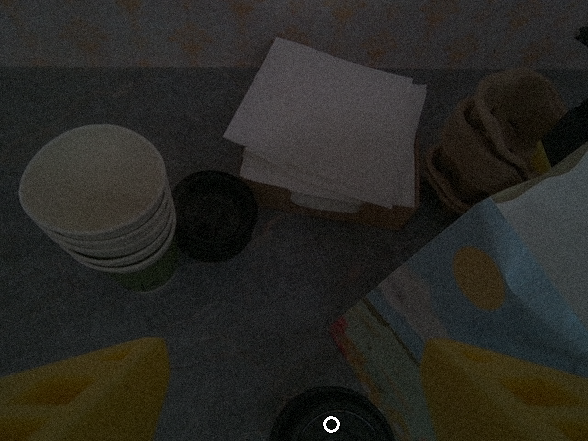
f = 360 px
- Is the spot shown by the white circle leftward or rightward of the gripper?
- Right
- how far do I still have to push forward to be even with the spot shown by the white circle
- Approximately 8.4 cm
